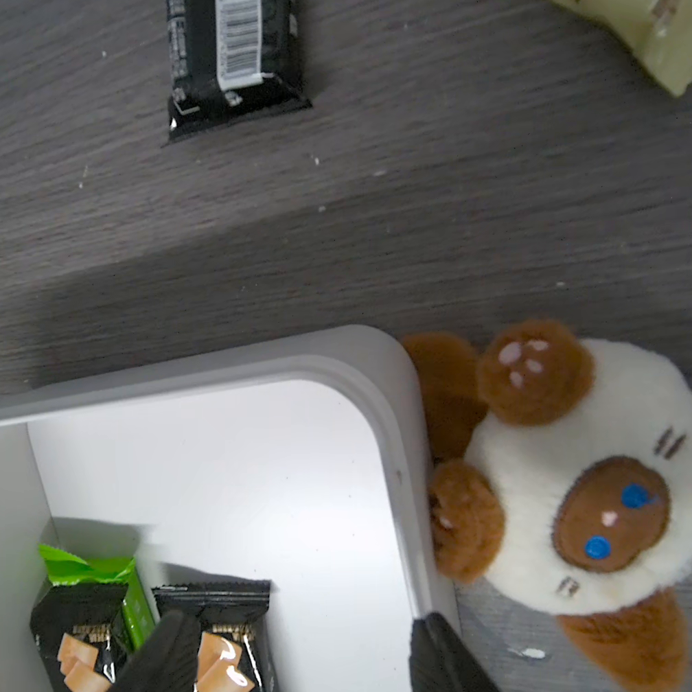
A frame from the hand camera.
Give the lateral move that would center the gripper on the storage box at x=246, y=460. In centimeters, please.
About 3.0 cm left, I think.
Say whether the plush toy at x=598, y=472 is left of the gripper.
no
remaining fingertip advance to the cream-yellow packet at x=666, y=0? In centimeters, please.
That'd be 7.1 cm.
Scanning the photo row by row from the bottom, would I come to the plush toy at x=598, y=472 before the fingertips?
No.
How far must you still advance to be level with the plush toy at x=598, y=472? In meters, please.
0.029 m or so.
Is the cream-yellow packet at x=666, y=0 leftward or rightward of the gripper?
For the cream-yellow packet at x=666, y=0, it's right.
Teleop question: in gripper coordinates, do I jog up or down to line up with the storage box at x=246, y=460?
Shift down.
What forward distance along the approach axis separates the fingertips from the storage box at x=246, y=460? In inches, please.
That'd be 3.5 in.
